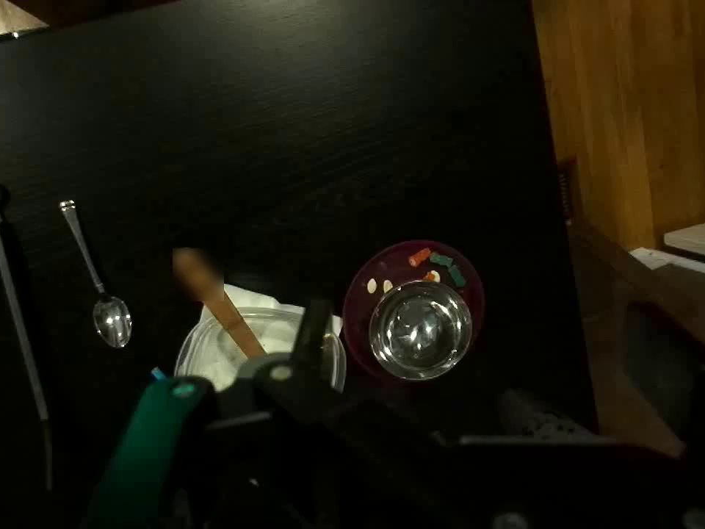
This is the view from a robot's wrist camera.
What's the z-distance of the spot at (23,209) from the camera? Reply in plain English.
=> About 564mm from the camera.
From where this photo was taken, how far away is the spot at (158,248)? Reply in plain English.
=> 604mm from the camera.
What distance is the spot at (693,103) from the camera at? Reply in plain English.
=> Roughly 1708mm from the viewpoint.
What's the as-the-crow-flies distance from the spot at (492,135) to the spot at (693,103)? Reply in plain English.
=> 1438mm or so.
Estimate how far from the lens the spot at (53,253) is. Reply in plain English.
=> Estimated at 579mm.
